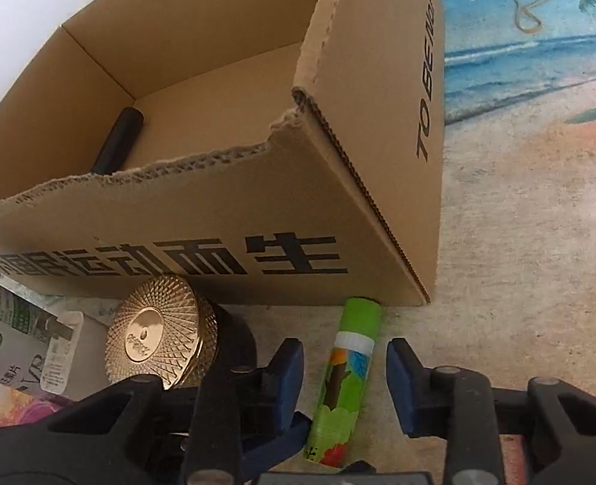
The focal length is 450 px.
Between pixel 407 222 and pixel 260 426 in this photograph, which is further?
pixel 407 222

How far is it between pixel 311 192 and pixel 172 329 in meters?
0.093

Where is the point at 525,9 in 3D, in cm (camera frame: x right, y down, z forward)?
(14.0, -14.8, 23.0)

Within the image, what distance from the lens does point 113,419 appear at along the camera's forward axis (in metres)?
0.081

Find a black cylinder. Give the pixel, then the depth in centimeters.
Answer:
(119,140), 34.7 centimeters

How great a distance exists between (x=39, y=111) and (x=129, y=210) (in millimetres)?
267

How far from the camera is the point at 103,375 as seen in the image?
204 millimetres

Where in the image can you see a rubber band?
(532, 0)

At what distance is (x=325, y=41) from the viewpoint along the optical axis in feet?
0.317

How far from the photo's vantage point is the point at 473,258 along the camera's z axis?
17.3 centimetres

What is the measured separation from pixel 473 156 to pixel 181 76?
0.278m

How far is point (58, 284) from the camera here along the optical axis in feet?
0.868

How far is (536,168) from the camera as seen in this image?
0.177 meters

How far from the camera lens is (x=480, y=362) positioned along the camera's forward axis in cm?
15.1

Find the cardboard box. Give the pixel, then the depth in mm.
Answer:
(215,212), 127 mm

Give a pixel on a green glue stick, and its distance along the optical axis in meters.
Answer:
(342, 388), 0.153 meters

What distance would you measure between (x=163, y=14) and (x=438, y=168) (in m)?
0.255

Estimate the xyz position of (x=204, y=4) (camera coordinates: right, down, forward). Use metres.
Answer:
(-0.074, -0.177, 0.300)

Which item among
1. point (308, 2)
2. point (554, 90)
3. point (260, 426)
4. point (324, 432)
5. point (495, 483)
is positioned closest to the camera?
point (495, 483)

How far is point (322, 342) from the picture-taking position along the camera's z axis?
0.615ft

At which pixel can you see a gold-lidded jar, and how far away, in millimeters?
[155,332], 173 millimeters

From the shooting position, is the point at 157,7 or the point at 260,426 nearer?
the point at 260,426
